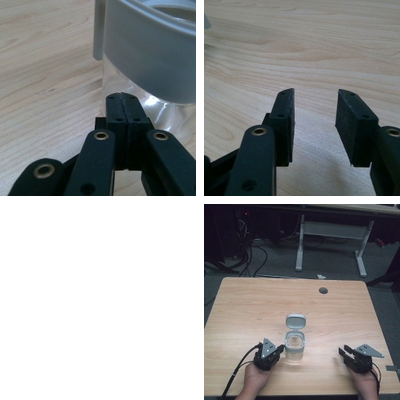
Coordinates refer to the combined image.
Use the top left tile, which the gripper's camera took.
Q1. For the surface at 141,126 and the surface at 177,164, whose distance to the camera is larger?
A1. surface at 141,126

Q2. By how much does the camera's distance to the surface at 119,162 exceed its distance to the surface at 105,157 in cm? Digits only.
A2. 2.4

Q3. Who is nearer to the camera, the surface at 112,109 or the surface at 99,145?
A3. surface at 99,145

